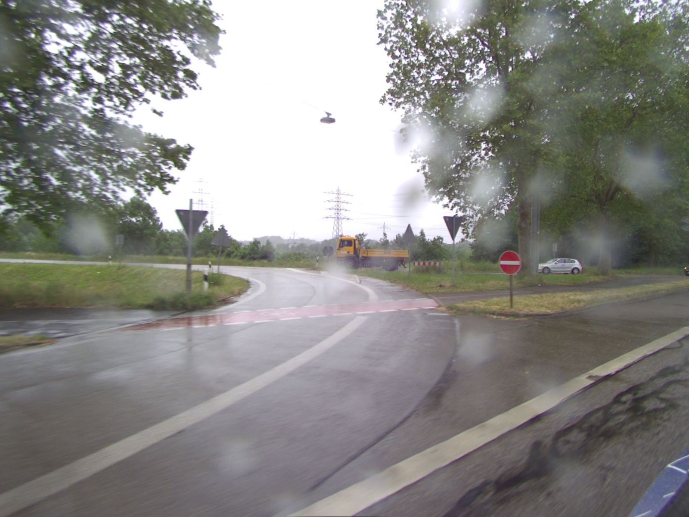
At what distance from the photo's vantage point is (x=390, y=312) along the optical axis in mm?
11114

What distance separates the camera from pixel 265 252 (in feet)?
164

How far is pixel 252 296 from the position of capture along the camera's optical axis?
645 inches

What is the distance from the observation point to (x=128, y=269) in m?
37.8

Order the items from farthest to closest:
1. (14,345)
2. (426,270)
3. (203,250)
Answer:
(203,250) → (426,270) → (14,345)

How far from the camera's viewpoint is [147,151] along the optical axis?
14.8 metres

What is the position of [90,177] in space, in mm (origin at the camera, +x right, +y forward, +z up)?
(-8624, 14343, 2646)

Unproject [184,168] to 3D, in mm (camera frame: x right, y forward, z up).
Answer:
(-5932, 15749, 3225)

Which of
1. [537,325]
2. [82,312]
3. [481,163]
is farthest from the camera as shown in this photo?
[481,163]

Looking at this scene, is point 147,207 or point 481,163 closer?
point 481,163

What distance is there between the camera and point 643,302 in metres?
13.9

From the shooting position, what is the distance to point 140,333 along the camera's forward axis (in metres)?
8.91

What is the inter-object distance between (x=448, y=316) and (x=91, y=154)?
11.6 m

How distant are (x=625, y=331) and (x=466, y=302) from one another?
445cm

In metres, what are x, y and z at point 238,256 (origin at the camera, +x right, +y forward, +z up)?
(-12.42, 49.88, 0.23)

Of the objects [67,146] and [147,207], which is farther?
[147,207]

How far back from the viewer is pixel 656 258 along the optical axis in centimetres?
5350

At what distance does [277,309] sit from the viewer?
1223 cm

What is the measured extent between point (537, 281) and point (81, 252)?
66.3 meters

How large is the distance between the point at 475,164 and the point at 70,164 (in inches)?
575

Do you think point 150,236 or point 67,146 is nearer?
point 67,146

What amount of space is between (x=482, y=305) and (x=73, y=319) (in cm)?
1021

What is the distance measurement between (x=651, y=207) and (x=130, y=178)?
93.6 feet
